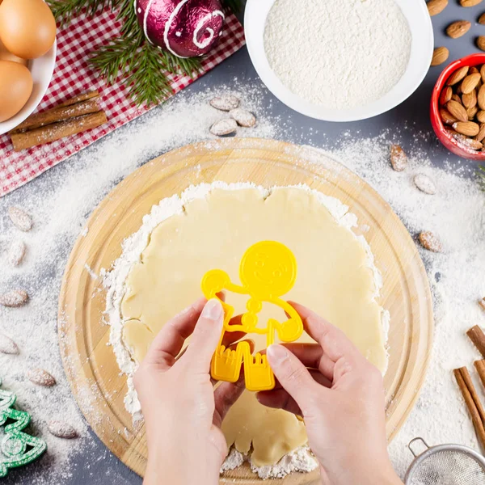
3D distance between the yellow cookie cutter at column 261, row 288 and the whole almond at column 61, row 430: 21.4 cm.
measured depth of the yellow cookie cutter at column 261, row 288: 53.2 cm.
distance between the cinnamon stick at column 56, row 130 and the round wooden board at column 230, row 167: 14.5 cm.
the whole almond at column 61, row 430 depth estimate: 61.5 cm.
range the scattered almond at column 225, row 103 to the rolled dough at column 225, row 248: 12.3 cm.
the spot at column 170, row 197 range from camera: 62.5 cm.
